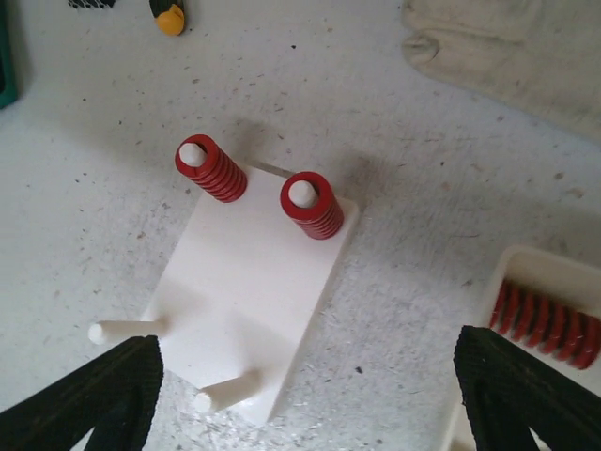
how far away is the bare white peg seen at [103, 333] from the camera in this shot
Report lengths in centimeters. A rough figure will do. 21
The gripper needs to line up with the bare white peg seen at [103, 333]; what side-to-side move does that take? Report lengths in centimeters. A rough figure will do. Count right as positive. -11
What's the left-right separation from the fingertips to the large red spring seen at [564, 333]? Report lengths in centimeters. A rough figure will do. Positive means right. 13
